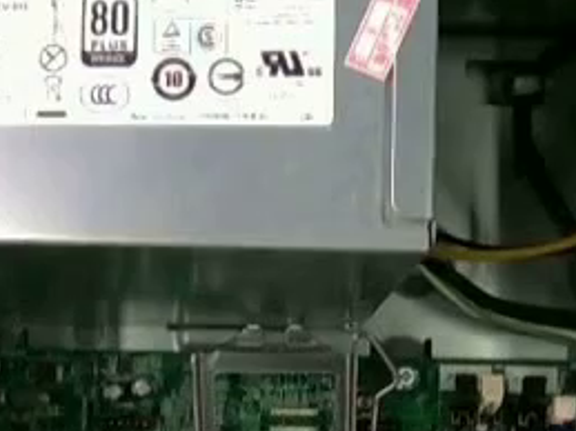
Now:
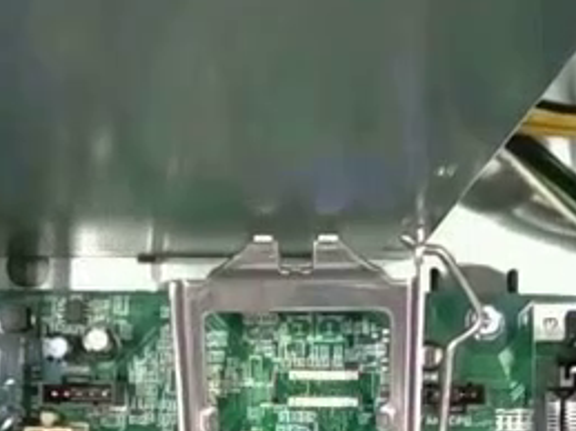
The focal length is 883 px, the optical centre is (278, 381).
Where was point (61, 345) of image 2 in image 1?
[116, 390]
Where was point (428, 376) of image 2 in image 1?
[362, 416]
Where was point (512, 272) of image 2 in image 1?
[428, 340]
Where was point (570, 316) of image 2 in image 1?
[457, 378]
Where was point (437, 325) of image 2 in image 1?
[370, 380]
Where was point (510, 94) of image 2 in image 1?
[377, 288]
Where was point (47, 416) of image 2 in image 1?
out of view
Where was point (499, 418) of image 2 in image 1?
out of view
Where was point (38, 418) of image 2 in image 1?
out of view
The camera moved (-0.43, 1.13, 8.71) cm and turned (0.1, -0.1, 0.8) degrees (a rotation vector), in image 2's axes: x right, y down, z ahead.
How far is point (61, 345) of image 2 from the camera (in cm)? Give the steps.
Match in image 1: (116, 390)
Lens distortion: small
Corrected for the turn = (116, 390) rotated by (-0.1, 0.1, -0.8) degrees = (118, 394)
Shift in x = 118 - 61 = 57 px
Pixels from centre = 118 - 278 = -160 px
Depth = (focal length * move right - pixels from centre * move ahead) / shift = (883 * (-0.43) - (-160) * 8.71) / 57 = (-379.69 - (-1393.6)) / 57 = 1013.91 / 57 = 17.8 cm
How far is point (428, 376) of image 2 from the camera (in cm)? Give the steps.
Match in image 1: (362, 416)
Lens distortion: small
Corrected for the turn = (362, 416) rotated by (-0.1, 0.1, -0.8) degrees = (364, 416)
Shift in x = 364 - 428 = -64 px
Pixels from centre = 364 - 278 = 86 px
Depth = (focal length * move right - pixels from centre * move ahead) / shift = (883 * (-0.43) - 86 * 8.71) / (-64) = (-379.69 - 749.06) / (-64) = -1128.75 / (-64) = 17.6 cm
